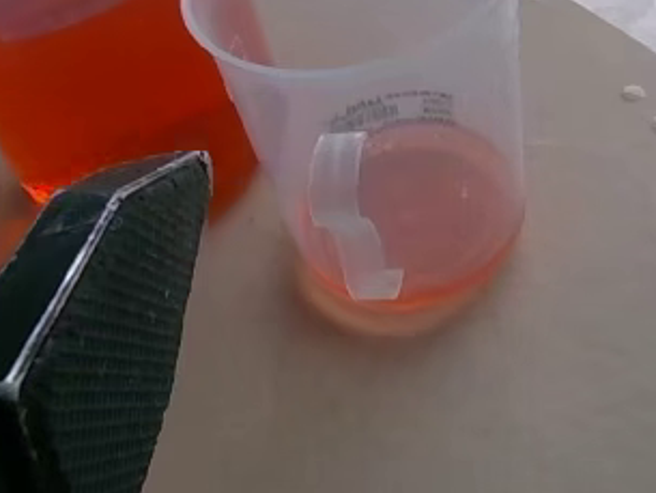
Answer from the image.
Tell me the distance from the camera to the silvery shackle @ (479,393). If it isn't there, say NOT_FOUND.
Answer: NOT_FOUND
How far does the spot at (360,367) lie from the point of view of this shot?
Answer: Maybe 0.192m.
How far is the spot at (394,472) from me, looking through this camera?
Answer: I'd say 0.176m.
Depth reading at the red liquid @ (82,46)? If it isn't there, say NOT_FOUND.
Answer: It's about 0.193m away.
